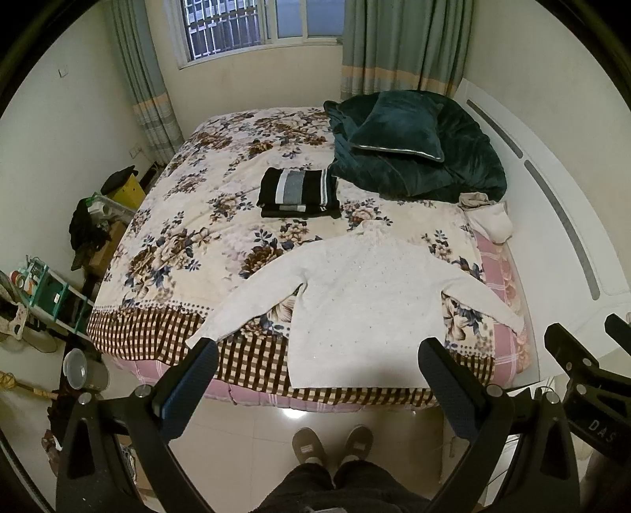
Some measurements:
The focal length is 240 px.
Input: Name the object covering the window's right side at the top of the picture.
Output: a curtain
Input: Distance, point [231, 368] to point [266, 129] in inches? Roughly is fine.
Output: 52
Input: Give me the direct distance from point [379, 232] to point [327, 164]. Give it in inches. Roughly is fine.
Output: 17
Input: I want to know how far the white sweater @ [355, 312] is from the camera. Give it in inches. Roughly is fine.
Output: 27
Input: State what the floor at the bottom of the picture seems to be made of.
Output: glossy tiles
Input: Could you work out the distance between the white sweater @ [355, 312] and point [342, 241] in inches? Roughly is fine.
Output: 10
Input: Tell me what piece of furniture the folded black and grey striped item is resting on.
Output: the bed
